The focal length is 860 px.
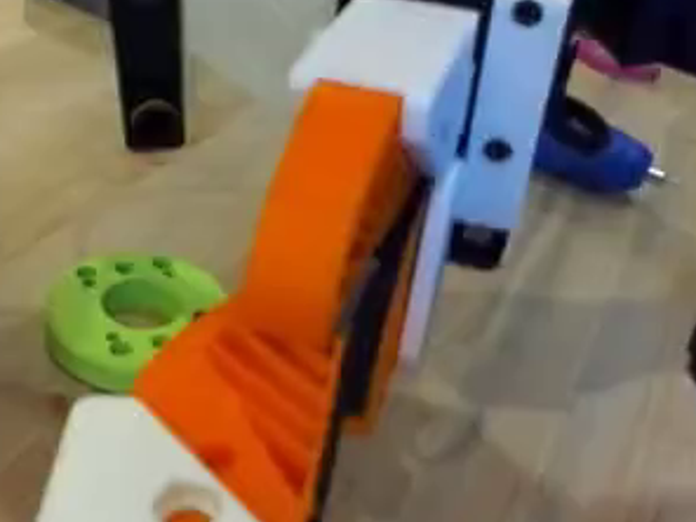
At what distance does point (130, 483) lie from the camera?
0.10m

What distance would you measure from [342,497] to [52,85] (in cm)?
38.9

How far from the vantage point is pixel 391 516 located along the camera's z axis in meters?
0.35

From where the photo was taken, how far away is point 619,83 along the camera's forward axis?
0.85 meters

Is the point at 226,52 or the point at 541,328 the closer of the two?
the point at 226,52

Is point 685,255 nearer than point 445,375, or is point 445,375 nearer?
point 445,375

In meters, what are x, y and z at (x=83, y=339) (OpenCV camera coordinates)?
(-0.118, 0.035, 0.373)

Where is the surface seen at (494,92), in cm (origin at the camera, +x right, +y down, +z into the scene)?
(3.7, -4.3, 22.5)

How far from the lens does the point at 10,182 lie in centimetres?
49.3

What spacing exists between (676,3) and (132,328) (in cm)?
26.7

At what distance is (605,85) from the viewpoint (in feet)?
2.73

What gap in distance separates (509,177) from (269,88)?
0.336 ft

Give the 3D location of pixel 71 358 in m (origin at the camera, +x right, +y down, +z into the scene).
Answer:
(-0.123, 0.043, 0.373)

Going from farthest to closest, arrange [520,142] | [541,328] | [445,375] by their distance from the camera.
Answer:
1. [541,328]
2. [445,375]
3. [520,142]

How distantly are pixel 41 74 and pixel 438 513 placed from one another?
435 mm

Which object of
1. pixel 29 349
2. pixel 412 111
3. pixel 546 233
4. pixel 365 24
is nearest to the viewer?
pixel 412 111

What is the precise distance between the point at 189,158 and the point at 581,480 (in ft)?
1.04

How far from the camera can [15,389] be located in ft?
1.19

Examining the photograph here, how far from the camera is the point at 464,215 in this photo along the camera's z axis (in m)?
0.25

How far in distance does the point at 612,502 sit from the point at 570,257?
204 mm

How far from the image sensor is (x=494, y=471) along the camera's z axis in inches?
15.30

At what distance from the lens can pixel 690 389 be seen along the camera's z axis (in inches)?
18.53

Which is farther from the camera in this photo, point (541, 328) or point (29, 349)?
point (541, 328)
